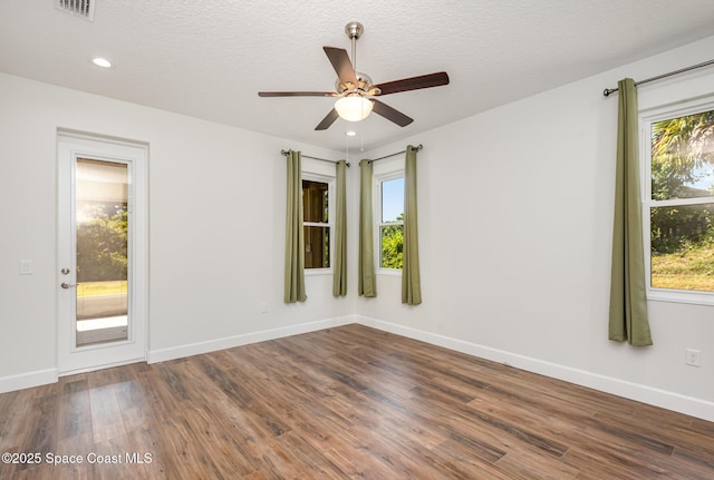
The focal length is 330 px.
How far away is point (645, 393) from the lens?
272cm

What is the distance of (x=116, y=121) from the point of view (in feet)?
11.5

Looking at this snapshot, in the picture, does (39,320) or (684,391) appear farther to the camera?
(39,320)

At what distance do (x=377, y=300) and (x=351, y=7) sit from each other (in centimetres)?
398

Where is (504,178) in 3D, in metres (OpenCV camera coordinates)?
(1.65, -0.68, 3.70)

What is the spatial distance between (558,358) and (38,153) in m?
5.34

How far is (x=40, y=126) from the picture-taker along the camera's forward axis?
123 inches

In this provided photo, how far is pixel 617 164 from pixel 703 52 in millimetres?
924

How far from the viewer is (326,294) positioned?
5.29 meters

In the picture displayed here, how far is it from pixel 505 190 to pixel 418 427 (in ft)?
8.52

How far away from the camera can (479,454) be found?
6.84 feet

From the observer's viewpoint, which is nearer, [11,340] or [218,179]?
[11,340]

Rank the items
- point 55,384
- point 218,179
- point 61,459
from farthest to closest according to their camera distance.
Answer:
1. point 218,179
2. point 55,384
3. point 61,459

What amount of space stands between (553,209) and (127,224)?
4.52m

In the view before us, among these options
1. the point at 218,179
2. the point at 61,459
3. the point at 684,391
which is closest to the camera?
the point at 61,459

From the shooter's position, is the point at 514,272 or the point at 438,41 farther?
the point at 514,272

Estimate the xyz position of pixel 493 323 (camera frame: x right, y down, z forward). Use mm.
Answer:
(1549, 948, 3768)

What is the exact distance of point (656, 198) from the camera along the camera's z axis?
9.15ft

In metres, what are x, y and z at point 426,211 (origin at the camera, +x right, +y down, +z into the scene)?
(0.95, -0.40, 4.53)

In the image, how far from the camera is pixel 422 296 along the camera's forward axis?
4.55m

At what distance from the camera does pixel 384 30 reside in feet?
7.75

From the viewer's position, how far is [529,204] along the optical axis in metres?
3.48

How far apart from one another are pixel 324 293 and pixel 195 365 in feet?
6.95
